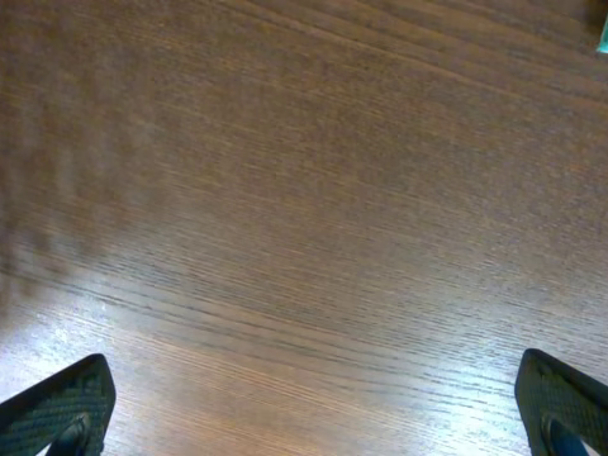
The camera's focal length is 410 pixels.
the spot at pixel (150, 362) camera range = 246mm
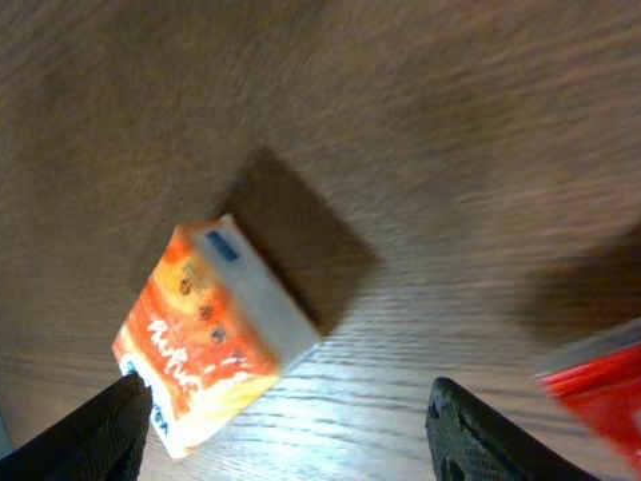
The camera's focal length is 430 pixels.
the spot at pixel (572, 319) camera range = 97mm
